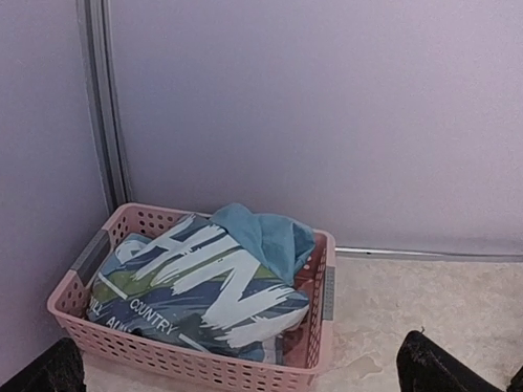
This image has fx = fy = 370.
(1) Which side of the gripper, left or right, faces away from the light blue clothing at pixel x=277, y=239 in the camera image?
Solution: left
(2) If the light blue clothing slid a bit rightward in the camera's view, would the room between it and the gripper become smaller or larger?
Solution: larger
